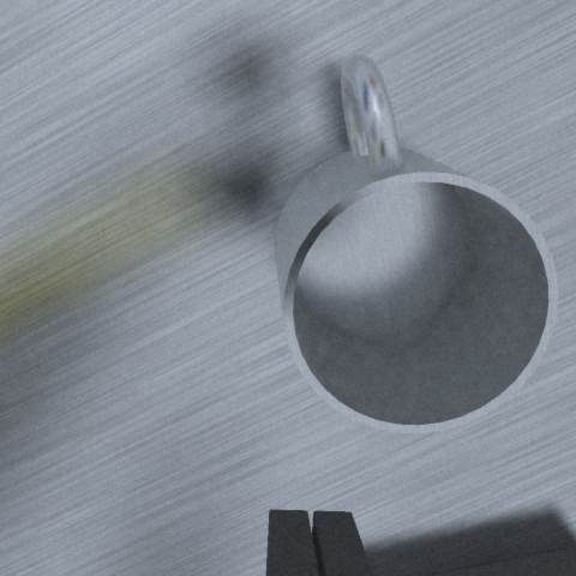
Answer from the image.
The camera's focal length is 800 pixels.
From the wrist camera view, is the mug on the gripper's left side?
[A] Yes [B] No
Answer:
B
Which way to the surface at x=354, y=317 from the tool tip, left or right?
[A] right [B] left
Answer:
A
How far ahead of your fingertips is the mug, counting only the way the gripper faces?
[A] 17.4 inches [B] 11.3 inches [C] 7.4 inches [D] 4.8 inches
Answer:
C
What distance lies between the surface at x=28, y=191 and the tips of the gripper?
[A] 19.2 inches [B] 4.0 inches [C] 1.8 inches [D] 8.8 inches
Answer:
D
